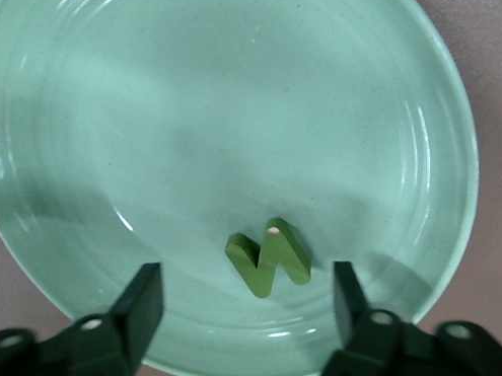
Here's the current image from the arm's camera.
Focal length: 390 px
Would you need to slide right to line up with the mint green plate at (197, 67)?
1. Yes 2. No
2
